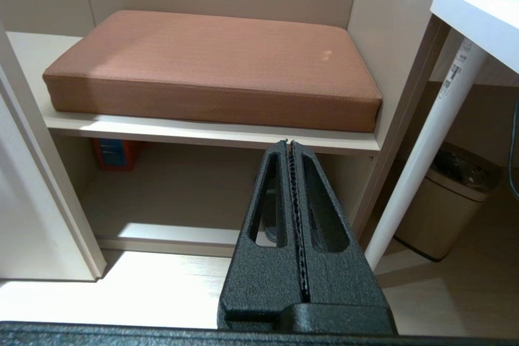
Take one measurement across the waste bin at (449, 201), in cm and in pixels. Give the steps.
Real span ≈ 32.3 cm
Opposite edges: (421, 254), (475, 154)
Span in pixels = √((475 - 421)² + (254 - 154)²) = 114 px
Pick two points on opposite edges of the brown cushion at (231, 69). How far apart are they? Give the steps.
Real span ≈ 65.9 cm
Opposite edges: (59, 58), (372, 79)
Span in pixels = √((372 - 59)² + (79 - 58)²) = 314 px
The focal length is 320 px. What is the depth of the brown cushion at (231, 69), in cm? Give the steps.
Distance = focal length × real span / span in pixels = 320 × 65.9 / 314 = 67.2 cm
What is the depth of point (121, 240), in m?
0.88
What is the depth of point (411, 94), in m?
0.56
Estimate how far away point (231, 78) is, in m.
0.64
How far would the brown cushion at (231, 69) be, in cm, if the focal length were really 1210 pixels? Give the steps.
Distance = focal length × real span / span in pixels = 1210 × 65.9 / 314 = 253.9 cm
